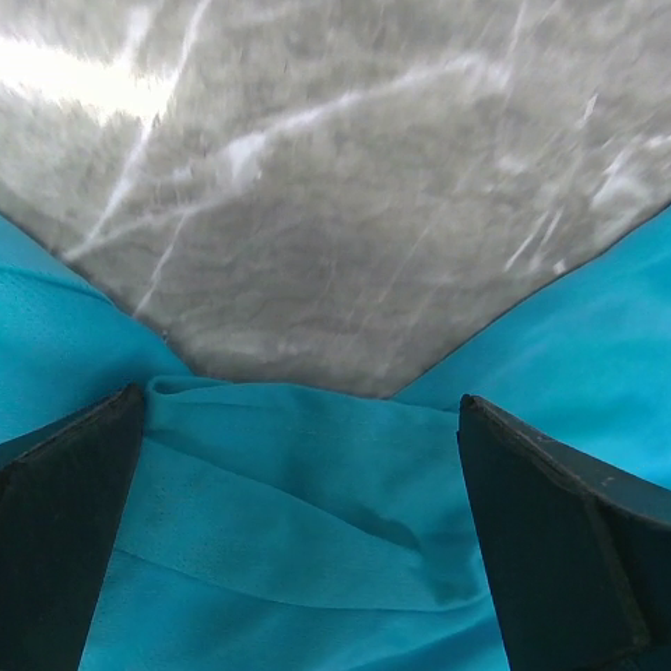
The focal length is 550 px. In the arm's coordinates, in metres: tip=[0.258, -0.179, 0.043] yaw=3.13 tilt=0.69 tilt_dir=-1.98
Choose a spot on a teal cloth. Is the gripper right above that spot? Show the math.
Teal cloth: at (297, 537)
Spot straight below the gripper: (271, 366)
Offset right in the picture ≈ 0.002 m
Offset up in the picture ≈ -0.048 m
Picture right, in the arm's axes = (cos(yaw), sin(yaw)) = (cos(3.13), sin(3.13)) = (-1.000, 0.012)
Picture up, in the arm's axes = (-sin(yaw), cos(yaw)) = (-0.012, -1.000)
Move = offset right × picture right + offset up × picture up = 0.002 × (-1.000, 0.012) + (-0.048) × (-0.012, -1.000) = (-0.001, 0.048) m
Goal = tip + move = (0.258, -0.179) + (-0.001, 0.048) = (0.257, -0.131) m
Length of the move = √((-0.001)² + 0.048²) = 0.048 m
Lined up (within 0.02 m)? 0.048 ≥ 0.02, so no
